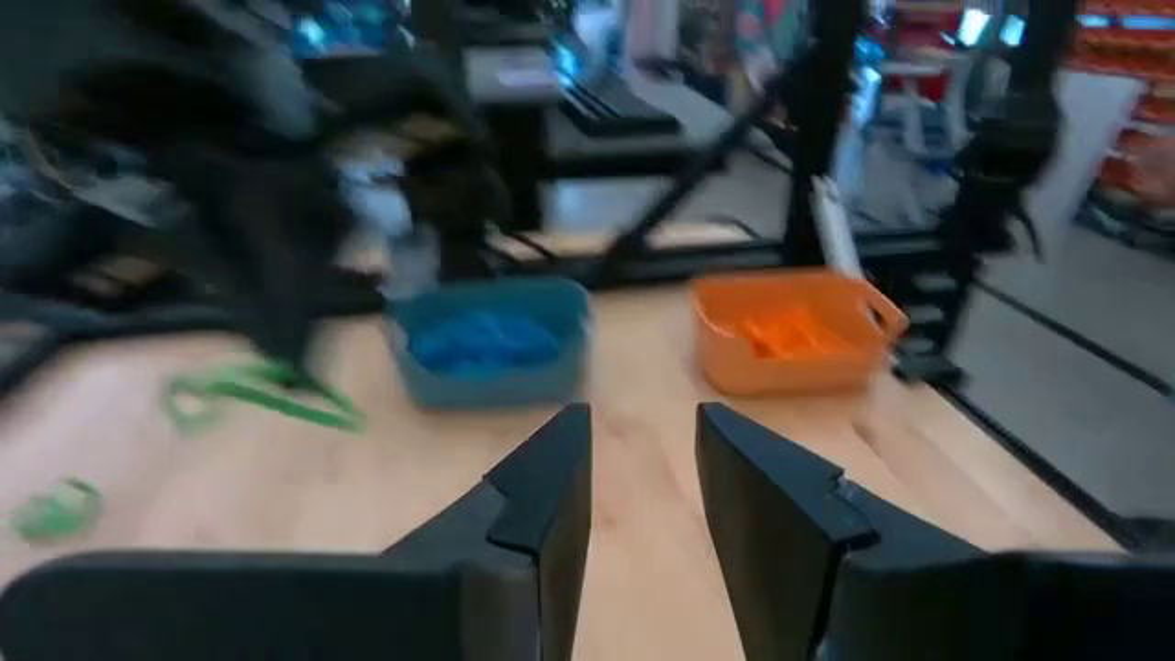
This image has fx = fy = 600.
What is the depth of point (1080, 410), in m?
1.71
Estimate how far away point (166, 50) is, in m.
0.18
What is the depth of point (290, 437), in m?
0.43
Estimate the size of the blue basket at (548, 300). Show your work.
Real span ≈ 14.1 cm
Opposite edges: (393, 353), (589, 335)
Span in the image = √((589 − 393)² + (353 − 335)²) = 197 px
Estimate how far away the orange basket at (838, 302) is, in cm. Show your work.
Real span ≈ 16.0 cm
Opposite edges: (696, 335), (905, 326)
Span in the image = √((905 − 696)² + (335 − 326)²) = 209 px
Distance from the camera = focal length × real span ÷ span in the image = 600 × 16.0 ÷ 209 = 45.9 cm
